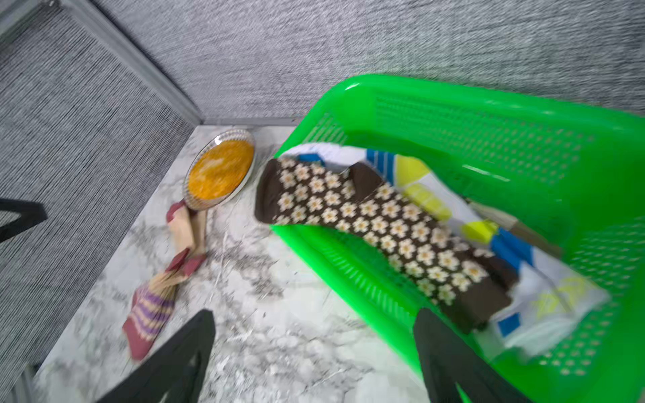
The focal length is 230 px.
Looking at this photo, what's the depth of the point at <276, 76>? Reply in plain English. 45.5 centimetres.
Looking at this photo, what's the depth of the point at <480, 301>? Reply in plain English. 20.2 centimetres.
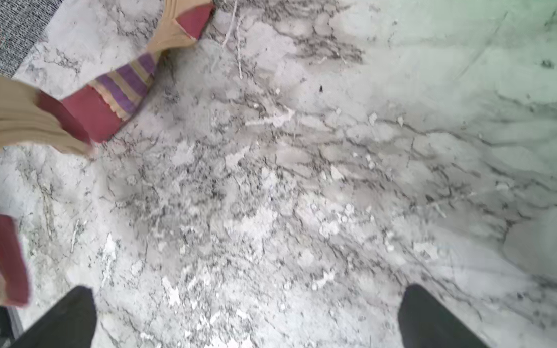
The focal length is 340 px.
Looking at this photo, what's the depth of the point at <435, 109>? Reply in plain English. 24.5 centimetres.
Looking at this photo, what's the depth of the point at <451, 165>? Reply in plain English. 23.4 centimetres.
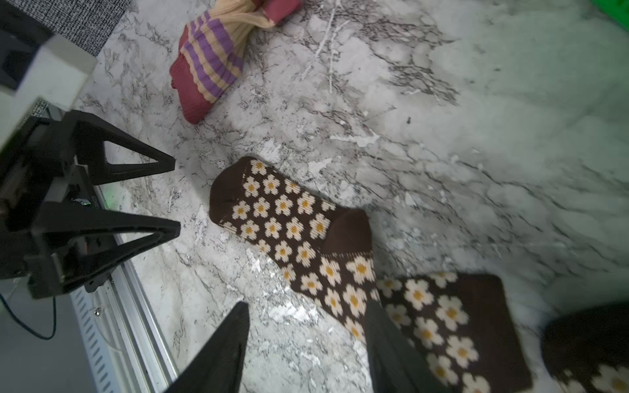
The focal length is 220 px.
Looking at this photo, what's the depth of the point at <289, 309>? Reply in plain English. 21.6 centimetres.
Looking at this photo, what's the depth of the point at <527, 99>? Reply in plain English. 17.6 centimetres.
